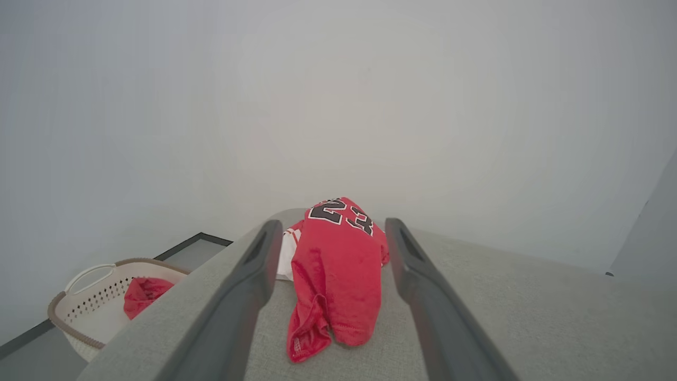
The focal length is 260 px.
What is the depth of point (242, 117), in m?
0.845
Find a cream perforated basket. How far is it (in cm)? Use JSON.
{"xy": [85, 311], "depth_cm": 57.7}
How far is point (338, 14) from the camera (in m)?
0.662
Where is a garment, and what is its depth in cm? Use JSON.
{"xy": [341, 255], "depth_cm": 28.9}
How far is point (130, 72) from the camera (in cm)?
69.7
